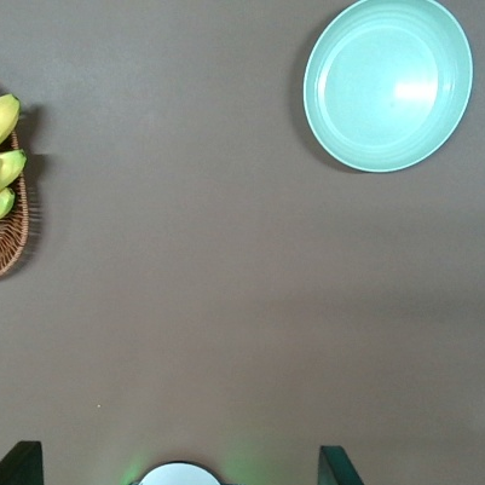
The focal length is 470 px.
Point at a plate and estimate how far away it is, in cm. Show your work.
Pixel: (388, 86)
Endpoints: (302, 86), (472, 86)
Apparent size = 472 - 302 = 170 px
Actual size ≈ 20.1 cm
Depth = focal length × actual size / apparent size = 470 × 20.1 / 170 = 55.6 cm
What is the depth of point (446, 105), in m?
0.569
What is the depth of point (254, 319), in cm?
68.2
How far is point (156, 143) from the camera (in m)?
0.612
